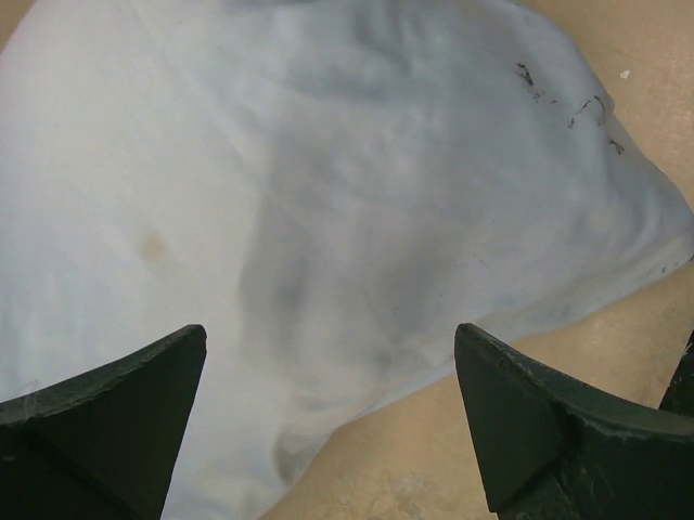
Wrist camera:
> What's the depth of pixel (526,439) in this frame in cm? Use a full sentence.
The distance between the lens and pixel (526,439) is 9.1 centimeters.
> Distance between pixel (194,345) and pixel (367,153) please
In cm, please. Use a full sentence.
From pixel (194,345) to pixel (367,153) it is 10.9 centimeters.
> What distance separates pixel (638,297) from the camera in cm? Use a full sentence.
The distance between the lens and pixel (638,297) is 29.5 centimeters.
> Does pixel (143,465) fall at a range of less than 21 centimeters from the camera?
Yes.
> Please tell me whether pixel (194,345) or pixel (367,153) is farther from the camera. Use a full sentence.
Seen from the camera, of pixel (194,345) and pixel (367,153) the further one is pixel (367,153).
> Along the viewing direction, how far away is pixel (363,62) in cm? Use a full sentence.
The z-distance from the camera to pixel (363,62) is 18.6 centimeters.
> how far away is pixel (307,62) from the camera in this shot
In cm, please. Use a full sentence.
From the viewpoint of this photo, pixel (307,62) is 18.4 centimeters away.
